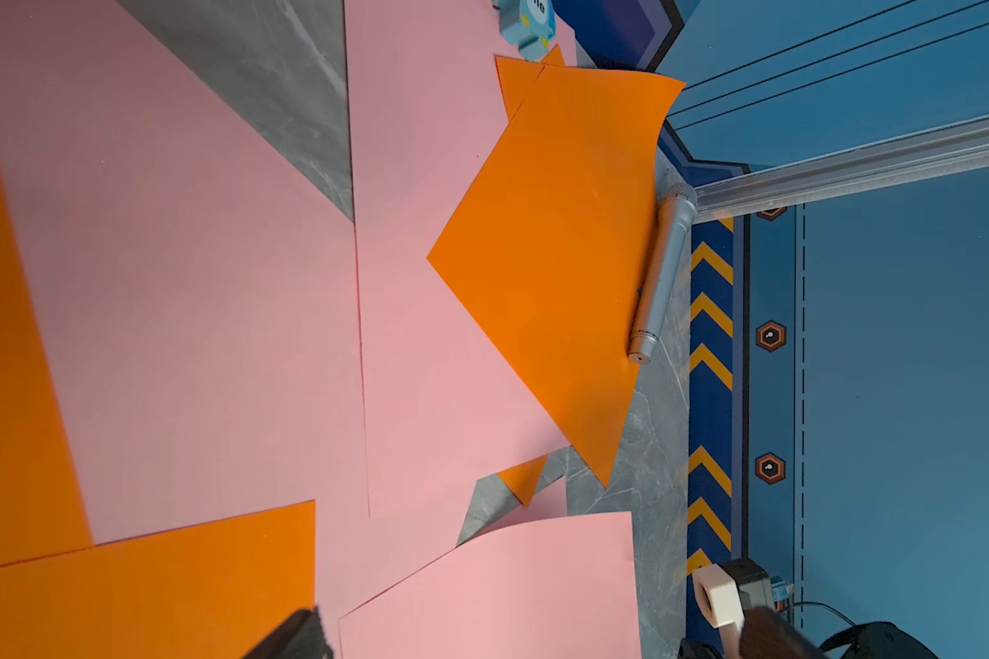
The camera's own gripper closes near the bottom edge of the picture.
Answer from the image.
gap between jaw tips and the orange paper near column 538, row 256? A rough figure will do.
30 cm
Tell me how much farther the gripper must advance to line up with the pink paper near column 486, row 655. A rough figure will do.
13 cm
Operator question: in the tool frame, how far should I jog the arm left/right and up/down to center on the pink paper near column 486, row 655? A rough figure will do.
left by 3 cm and down by 21 cm
